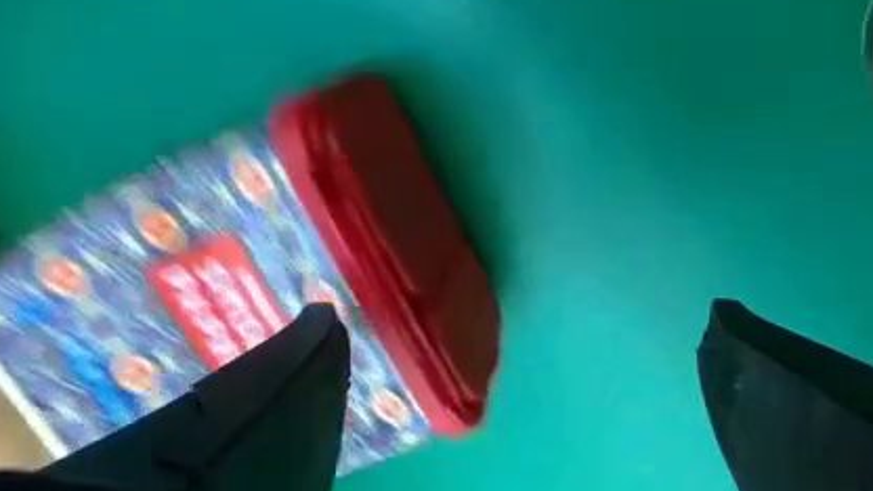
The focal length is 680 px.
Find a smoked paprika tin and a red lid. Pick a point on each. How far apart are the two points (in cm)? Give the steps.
Smoked paprika tin: at (288, 217), depth ≈ 11.7 cm
Red lid: at (343, 139), depth ≈ 11.6 cm
Offset across the image ≈ 1.6 cm
Depth offset = 11.7 − 11.6 = 0.1 cm
Distance = √(offset across the image² + depth offset²) = √(1.6² + 0.1²) = 1.6 cm
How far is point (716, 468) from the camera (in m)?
0.171
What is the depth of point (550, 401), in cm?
17.2
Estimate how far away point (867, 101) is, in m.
0.135
